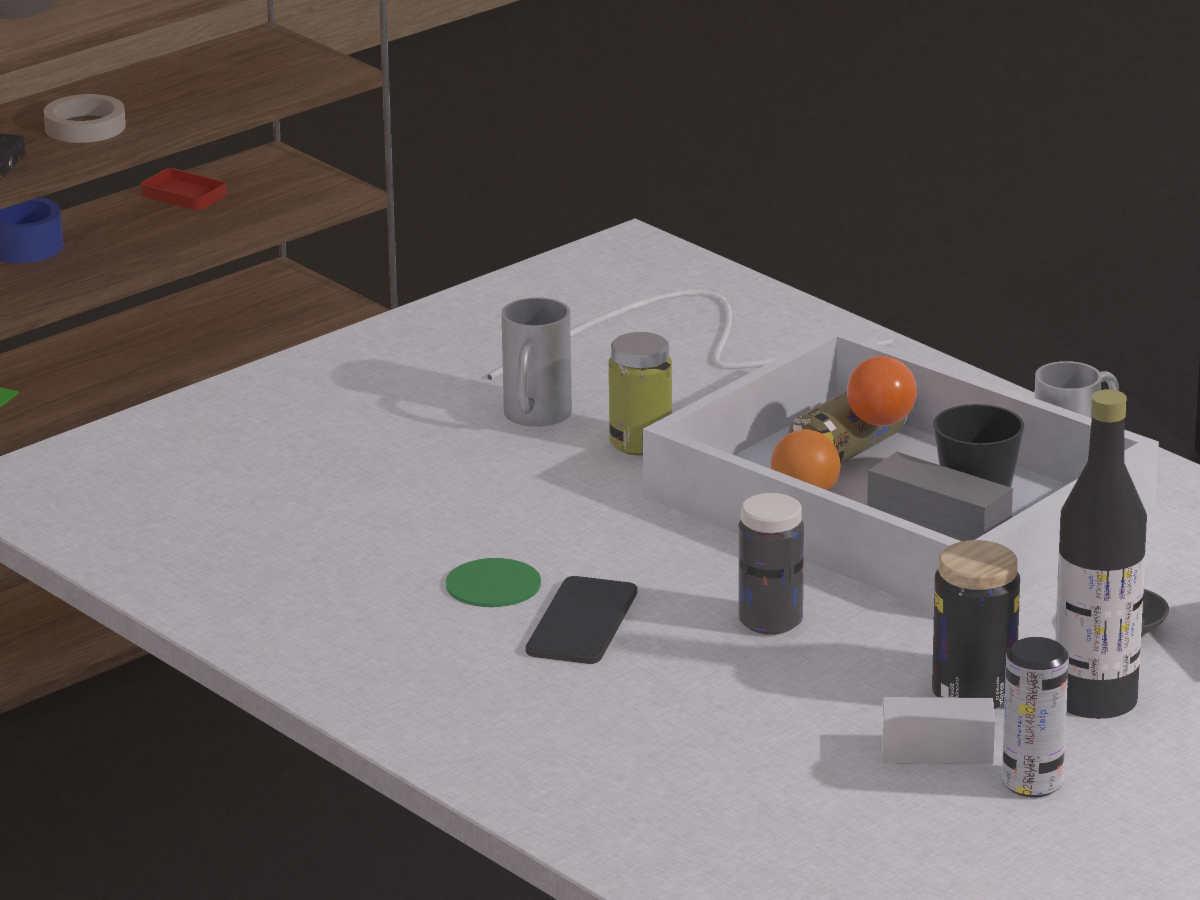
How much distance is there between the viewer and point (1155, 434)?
6.05m

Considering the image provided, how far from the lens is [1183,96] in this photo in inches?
282.21

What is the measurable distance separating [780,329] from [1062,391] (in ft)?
1.42

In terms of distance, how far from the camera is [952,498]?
4.08m

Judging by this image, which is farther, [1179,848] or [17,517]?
[17,517]

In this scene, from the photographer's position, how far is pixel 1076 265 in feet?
21.54

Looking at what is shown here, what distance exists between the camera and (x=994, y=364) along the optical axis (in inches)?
246.33

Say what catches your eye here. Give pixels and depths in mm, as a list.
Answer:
- bottle [1102,572]: 3752 mm
- jar [770,563]: 3923 mm

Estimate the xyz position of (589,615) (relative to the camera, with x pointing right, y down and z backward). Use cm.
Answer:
(-1.0, 15.4, -398.3)

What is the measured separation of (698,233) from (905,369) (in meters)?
2.50

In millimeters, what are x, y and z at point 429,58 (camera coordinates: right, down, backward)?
(-293, -674, -7365)

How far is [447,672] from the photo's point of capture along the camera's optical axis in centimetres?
390.8

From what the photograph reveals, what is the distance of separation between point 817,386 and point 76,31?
122.7 centimetres

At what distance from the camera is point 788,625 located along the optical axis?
155.77 inches

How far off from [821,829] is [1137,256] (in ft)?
10.06

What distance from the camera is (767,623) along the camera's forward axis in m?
3.95

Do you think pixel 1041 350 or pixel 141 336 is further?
pixel 1041 350

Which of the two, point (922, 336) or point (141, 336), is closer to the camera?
point (141, 336)
